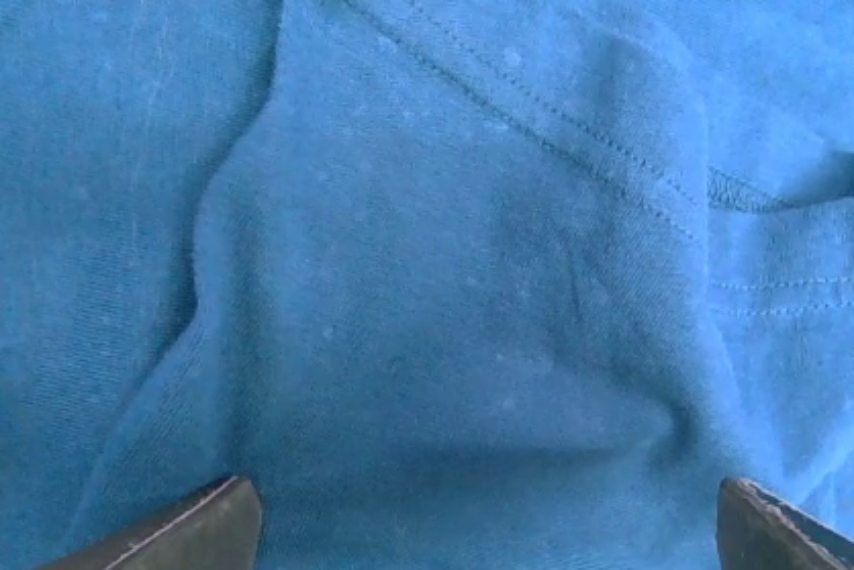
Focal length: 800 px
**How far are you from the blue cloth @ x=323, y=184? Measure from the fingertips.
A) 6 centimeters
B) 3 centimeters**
A

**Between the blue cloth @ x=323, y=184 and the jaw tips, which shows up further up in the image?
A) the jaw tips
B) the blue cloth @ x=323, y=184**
B

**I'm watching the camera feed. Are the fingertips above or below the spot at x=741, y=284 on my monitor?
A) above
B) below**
B

